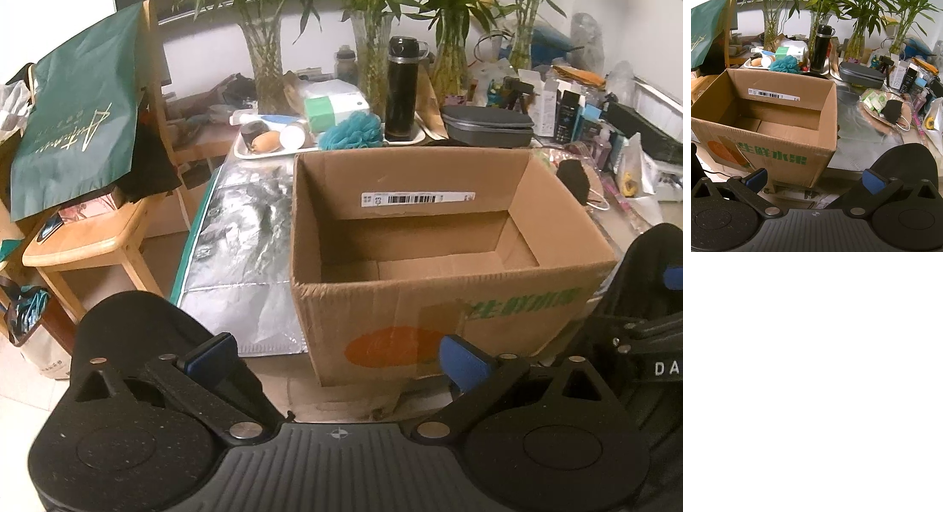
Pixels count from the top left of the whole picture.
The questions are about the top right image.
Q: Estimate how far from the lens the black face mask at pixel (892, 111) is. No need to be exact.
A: Close to 48 cm.
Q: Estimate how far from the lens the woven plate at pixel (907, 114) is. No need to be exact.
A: Close to 50 cm.
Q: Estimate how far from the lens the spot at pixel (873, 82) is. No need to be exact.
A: Close to 58 cm.
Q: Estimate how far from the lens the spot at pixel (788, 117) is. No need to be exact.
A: Close to 38 cm.
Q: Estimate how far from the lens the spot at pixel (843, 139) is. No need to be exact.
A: Close to 43 cm.
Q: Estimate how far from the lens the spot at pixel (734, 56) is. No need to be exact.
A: Close to 91 cm.
